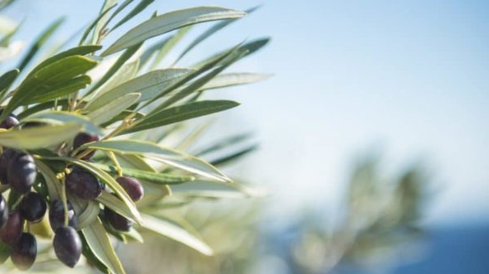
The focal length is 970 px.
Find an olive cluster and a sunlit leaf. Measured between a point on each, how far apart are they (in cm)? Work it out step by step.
Olive cluster: pixel (39, 204), depth ≈ 42.5 cm
Sunlit leaf: pixel (171, 25), depth ≈ 45.0 cm
Gap in the image plane ≈ 10.1 cm
Depth gap = 45.0 - 42.5 = 2.5 cm
Distance = sqrt(gap in the image plane^2 + depth gap^2) = sqrt(10.1^2 + 2.5^2) = 10.4 cm
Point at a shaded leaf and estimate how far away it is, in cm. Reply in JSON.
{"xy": [182, 114], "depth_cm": 44.5}
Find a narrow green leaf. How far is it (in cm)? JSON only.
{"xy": [161, 156], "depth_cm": 41.4}
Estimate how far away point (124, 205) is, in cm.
43.8
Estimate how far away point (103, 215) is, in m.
0.455
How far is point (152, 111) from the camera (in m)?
0.435
